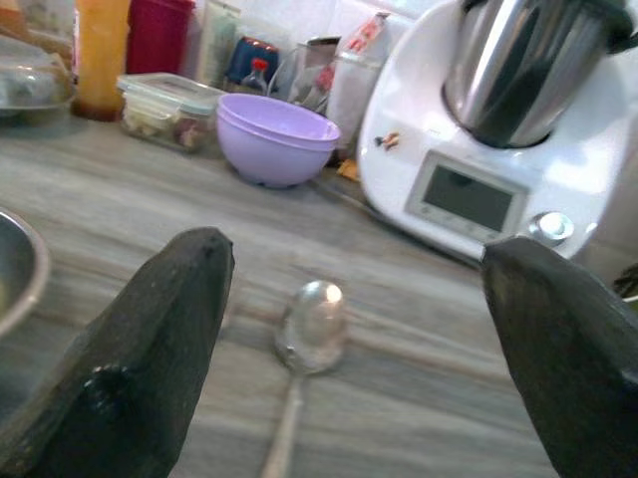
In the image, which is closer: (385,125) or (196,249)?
(196,249)

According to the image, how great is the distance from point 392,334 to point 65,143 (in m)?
0.358

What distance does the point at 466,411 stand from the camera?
23.1cm

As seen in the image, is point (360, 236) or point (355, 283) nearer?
point (355, 283)

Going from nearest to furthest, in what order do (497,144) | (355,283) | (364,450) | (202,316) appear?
(202,316)
(364,450)
(355,283)
(497,144)

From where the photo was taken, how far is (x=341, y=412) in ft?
0.659

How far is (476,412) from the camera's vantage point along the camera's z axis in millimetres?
233

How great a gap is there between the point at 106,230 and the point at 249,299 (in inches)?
4.53

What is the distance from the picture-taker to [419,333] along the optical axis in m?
0.290

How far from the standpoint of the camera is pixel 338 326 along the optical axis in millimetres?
245

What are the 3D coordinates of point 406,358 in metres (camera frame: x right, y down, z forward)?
(0.056, 0.080, 0.259)

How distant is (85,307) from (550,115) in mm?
488

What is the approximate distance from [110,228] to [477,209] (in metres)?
0.360

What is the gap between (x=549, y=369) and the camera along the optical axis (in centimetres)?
7.3

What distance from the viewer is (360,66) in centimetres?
61.5

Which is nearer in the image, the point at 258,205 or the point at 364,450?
the point at 364,450

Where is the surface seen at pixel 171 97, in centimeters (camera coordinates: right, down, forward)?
(-16.3, -15.1, 44.3)

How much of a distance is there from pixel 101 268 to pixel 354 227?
0.860ft

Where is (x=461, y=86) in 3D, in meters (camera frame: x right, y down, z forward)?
(0.172, -0.180, 0.489)

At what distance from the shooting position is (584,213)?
1.444 feet

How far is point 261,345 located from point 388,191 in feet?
0.889

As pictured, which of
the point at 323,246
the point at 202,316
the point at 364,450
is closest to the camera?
the point at 202,316

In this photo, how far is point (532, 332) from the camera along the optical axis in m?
0.079
